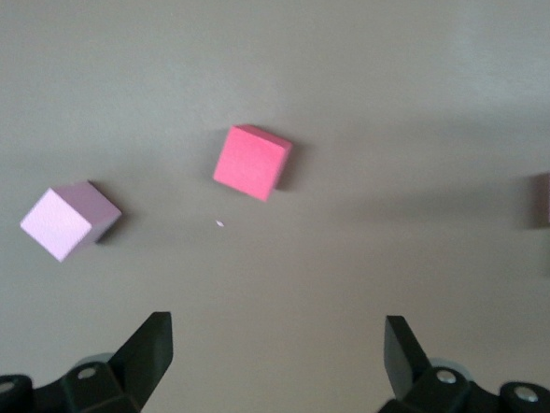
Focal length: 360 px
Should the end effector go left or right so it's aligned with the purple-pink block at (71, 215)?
left

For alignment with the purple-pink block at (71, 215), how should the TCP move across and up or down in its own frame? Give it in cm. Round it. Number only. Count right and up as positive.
-24, 2

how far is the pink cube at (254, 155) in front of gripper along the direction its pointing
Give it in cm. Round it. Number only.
21

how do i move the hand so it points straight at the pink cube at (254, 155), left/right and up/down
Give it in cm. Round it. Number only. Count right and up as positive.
-4, 9

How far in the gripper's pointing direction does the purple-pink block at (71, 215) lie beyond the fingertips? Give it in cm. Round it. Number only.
23

